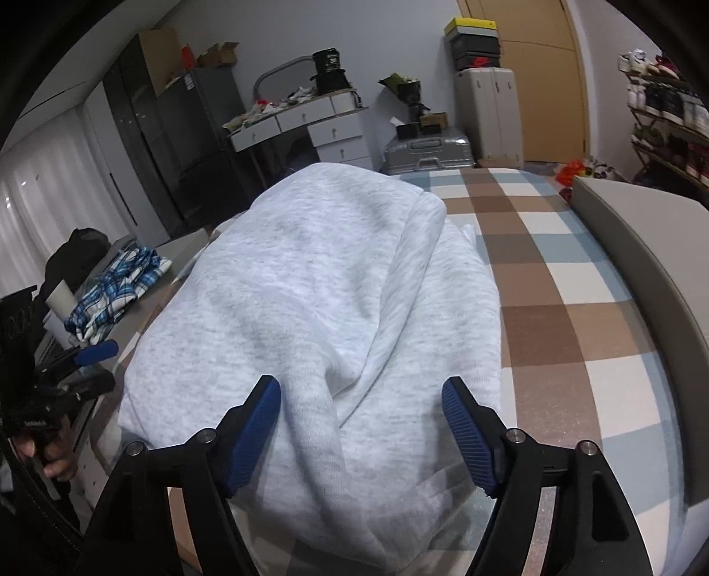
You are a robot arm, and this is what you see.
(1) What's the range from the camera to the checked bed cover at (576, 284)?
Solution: Around 8.5 inches.
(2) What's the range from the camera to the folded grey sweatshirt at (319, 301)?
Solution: Around 6.5 inches.
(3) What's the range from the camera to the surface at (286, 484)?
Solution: Around 4.0 inches.
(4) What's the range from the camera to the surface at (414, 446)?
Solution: Around 4.7 inches.
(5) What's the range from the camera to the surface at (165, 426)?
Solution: Around 4.8 inches.
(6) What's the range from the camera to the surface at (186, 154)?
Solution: Around 62.4 inches.
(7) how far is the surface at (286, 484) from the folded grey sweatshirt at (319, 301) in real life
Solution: Around 4.1 inches.
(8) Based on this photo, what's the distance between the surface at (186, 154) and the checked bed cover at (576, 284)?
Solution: Around 94.9 inches.
